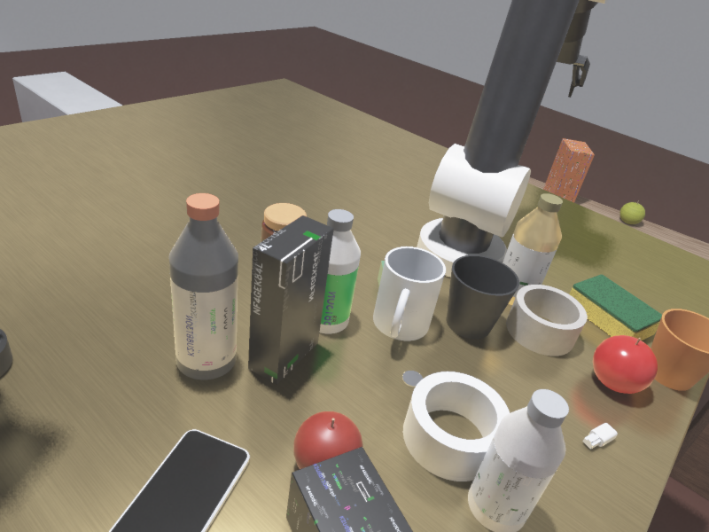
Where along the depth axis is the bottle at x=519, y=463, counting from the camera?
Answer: approximately 447mm
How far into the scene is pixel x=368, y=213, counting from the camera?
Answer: approximately 969mm
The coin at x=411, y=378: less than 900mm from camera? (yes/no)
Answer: yes
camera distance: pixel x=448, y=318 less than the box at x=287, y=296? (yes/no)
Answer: no
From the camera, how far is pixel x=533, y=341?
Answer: approximately 715mm
